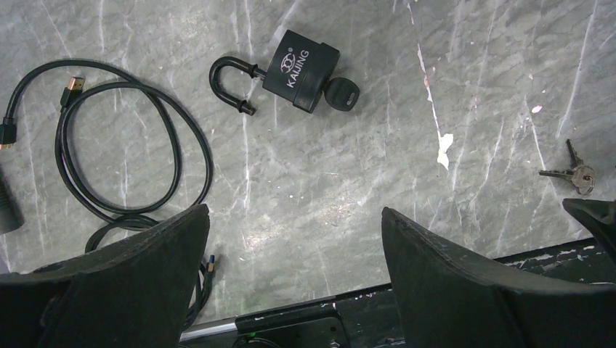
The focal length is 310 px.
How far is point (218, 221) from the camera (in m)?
0.326
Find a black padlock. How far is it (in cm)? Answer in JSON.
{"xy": [301, 70], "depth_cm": 25.7}
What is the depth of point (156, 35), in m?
0.288
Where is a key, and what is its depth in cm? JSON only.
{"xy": [340, 95], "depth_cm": 26.5}
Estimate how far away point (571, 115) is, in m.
0.270
